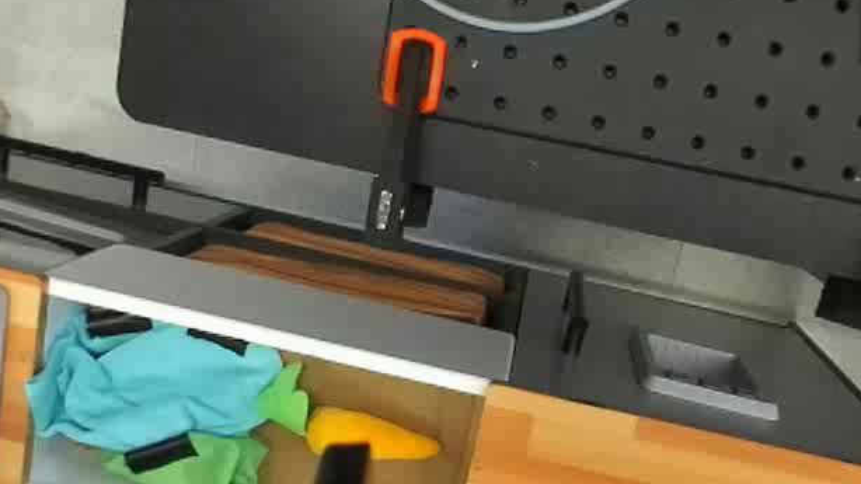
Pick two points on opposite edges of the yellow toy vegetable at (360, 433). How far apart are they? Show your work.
Actual size ≈ 10.2 cm
Endpoints: (306, 428), (436, 441)
Size in pixels = sqrt((436 - 306)^2 + (441 - 428)^2) = 131 px
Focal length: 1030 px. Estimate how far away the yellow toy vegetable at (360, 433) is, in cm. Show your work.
Distance from the camera = focal length * actual size / size in pixels = 1030 * 10.2 / 131 = 80.2 cm
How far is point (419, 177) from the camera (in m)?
0.568
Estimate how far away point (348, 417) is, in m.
0.805
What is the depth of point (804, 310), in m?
1.286
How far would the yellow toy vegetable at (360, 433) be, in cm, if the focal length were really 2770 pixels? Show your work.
Distance from the camera = focal length * actual size / size in pixels = 2770 * 10.2 / 131 = 215.7 cm
